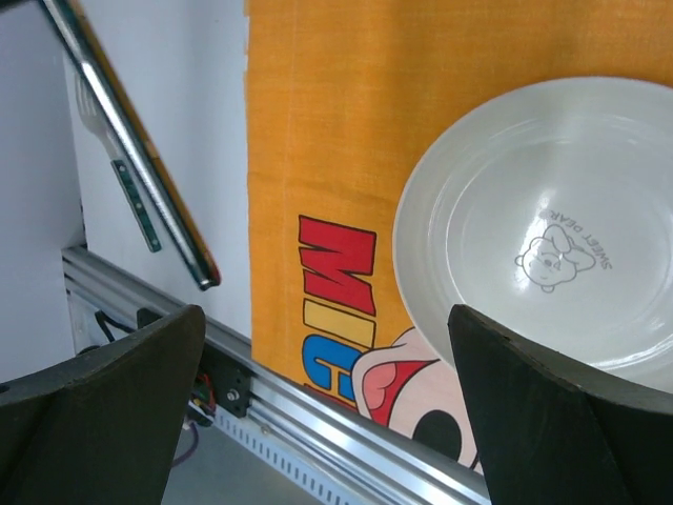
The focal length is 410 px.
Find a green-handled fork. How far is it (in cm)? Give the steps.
Position in the image: (131, 201)
Edge pixels: (75, 84), (158, 250)
Size in the image = sqrt((158 - 75)^2 + (250 - 84)^2) = 186 px
Real size ≈ 22.9 cm
Depth = focal length * real size / size in the image = 410 * 22.9 / 186 = 50.5 cm
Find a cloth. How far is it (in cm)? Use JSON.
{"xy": [317, 126], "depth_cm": 31.8}
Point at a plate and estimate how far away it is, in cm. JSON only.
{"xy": [536, 233], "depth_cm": 25.0}
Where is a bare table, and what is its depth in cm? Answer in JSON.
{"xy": [211, 126], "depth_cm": 38.5}
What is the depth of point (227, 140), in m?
0.378
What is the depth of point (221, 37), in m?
0.350
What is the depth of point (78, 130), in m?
0.521
